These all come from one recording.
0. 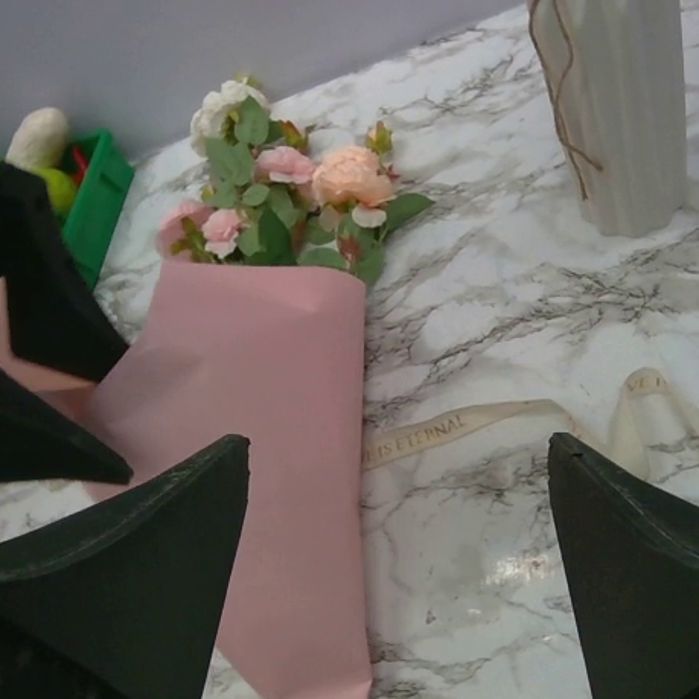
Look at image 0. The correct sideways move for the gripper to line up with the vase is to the right.
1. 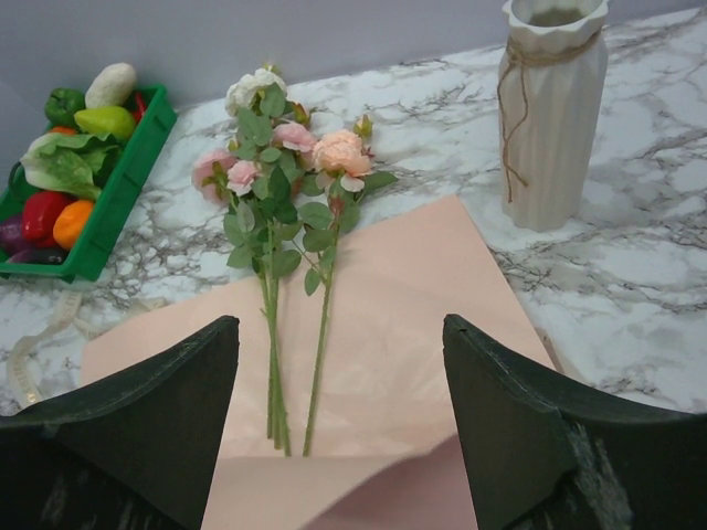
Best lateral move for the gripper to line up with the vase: right.
